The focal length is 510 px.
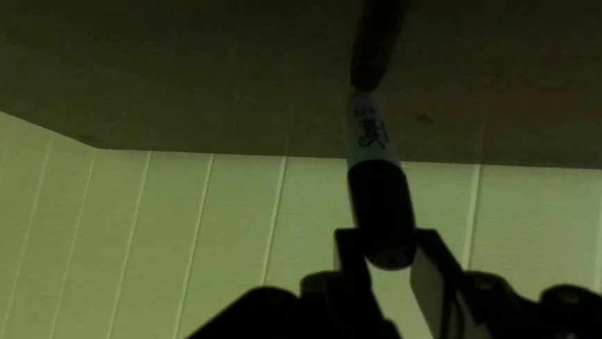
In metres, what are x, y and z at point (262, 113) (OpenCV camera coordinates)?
(-0.025, -0.036, 0.336)

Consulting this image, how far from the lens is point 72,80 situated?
0.334 meters

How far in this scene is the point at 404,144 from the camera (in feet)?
1.130

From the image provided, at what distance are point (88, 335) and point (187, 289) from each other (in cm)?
13.4

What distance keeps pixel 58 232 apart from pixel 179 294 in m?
0.195

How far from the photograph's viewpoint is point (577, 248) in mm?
321

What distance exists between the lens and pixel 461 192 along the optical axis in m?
0.363

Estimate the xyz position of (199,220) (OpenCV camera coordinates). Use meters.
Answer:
(-0.096, 0.048, 0.478)

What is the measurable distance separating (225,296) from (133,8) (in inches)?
11.14

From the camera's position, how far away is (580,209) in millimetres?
325

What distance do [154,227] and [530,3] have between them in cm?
41.2

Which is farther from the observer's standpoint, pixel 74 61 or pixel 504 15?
pixel 74 61

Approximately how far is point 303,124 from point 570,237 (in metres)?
0.186

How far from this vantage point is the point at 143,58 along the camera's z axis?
28.0 cm

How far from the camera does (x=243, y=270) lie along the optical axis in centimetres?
43.9

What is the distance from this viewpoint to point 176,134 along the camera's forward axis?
42.9 cm

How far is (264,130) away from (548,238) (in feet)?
0.672

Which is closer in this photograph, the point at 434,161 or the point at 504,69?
the point at 504,69

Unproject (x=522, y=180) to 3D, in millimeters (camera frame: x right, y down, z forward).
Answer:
(149, 8, 345)

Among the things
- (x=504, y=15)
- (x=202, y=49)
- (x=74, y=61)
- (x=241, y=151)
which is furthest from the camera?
(x=241, y=151)

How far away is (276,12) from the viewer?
0.209 m

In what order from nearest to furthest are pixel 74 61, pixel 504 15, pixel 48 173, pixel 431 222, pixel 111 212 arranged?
pixel 504 15 < pixel 74 61 < pixel 431 222 < pixel 111 212 < pixel 48 173

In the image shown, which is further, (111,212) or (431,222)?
(111,212)
